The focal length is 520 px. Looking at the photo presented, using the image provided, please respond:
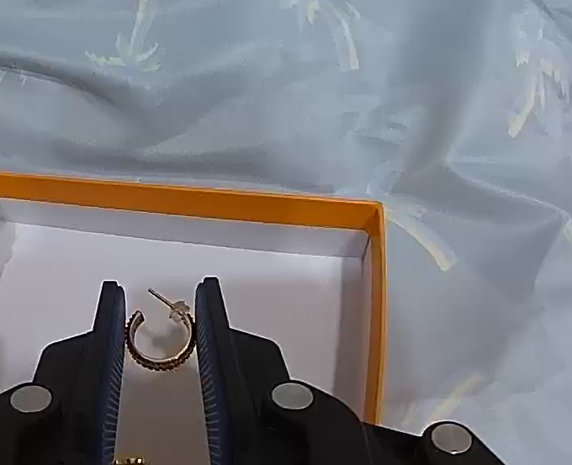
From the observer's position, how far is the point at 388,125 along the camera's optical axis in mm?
201

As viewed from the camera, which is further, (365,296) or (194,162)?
(194,162)

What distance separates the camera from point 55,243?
0.185m

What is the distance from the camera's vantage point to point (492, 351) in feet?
0.520

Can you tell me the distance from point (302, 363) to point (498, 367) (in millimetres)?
64

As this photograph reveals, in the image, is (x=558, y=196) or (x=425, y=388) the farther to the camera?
(x=558, y=196)

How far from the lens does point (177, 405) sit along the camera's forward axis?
0.153 meters

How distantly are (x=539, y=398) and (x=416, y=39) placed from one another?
5.67 inches

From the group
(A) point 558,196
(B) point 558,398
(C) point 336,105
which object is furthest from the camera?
(C) point 336,105

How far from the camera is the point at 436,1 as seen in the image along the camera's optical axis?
0.201 meters

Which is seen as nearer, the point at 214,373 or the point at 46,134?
the point at 214,373

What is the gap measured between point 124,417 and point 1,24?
0.658 feet

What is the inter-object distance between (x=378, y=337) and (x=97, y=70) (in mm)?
162

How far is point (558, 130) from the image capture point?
19.0 cm

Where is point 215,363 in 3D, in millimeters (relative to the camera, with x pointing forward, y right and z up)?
(95, -12, -25)

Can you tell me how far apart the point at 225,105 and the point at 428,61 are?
0.086 metres

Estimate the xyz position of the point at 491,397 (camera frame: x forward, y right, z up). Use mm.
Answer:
(151, 67, -52)

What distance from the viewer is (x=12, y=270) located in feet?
0.585

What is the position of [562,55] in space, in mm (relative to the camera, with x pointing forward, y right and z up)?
(195, 124, 70)

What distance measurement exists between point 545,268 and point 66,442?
159 mm

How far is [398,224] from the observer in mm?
189

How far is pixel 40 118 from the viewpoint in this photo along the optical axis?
0.214 metres

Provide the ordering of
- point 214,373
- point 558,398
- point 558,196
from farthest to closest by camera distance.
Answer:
1. point 558,196
2. point 558,398
3. point 214,373
